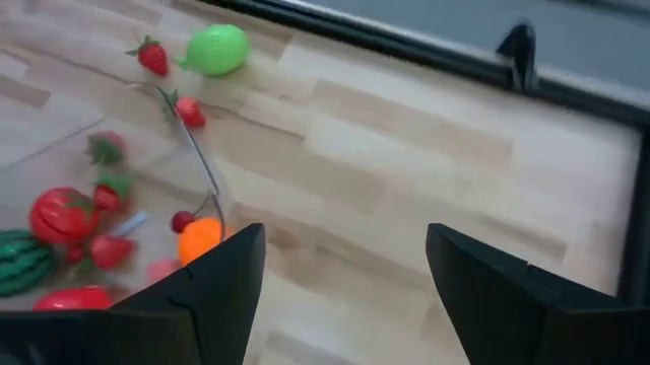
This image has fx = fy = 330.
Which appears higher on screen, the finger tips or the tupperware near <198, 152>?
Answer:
the tupperware near <198, 152>
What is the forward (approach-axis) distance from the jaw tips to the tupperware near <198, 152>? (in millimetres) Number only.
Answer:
259
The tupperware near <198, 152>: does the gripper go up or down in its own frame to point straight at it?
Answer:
down
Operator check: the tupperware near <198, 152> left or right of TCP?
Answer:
left
